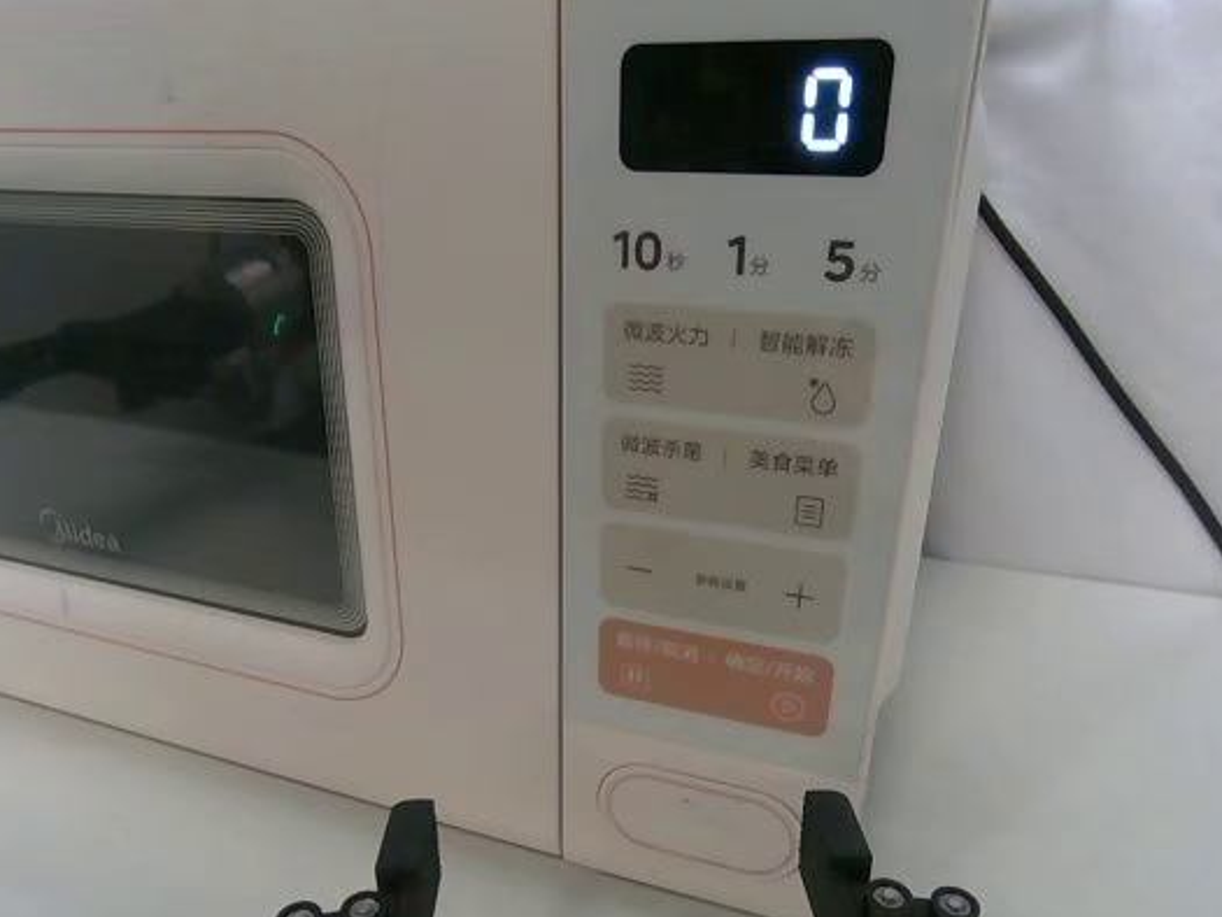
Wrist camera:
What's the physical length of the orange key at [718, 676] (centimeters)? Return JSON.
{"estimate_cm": 5.9}
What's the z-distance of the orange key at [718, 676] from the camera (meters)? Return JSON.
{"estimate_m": 0.231}
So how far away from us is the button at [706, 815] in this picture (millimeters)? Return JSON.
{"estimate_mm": 251}
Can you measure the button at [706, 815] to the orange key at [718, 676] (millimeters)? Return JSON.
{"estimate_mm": 46}
